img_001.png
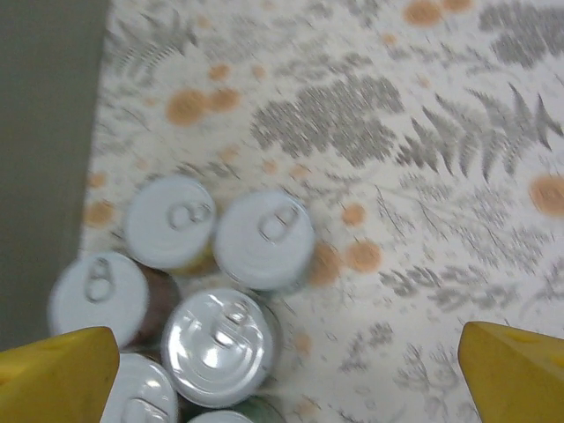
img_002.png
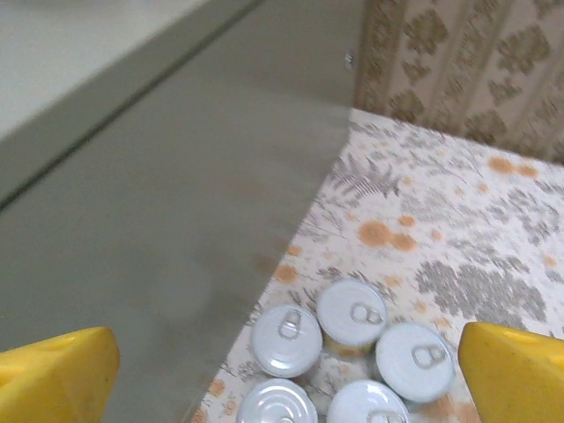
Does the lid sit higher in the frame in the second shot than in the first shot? no
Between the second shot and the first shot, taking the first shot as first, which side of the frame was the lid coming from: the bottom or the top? the top
